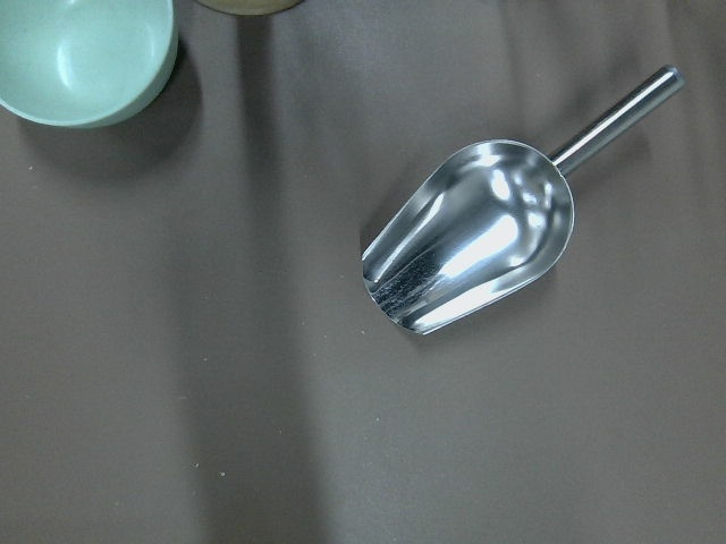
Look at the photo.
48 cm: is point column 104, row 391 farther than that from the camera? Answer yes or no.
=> no
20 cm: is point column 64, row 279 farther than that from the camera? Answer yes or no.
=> yes
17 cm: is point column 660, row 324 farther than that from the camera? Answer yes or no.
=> yes
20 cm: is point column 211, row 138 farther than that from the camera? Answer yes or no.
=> yes
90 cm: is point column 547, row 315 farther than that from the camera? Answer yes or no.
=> no
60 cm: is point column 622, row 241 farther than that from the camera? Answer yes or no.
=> no
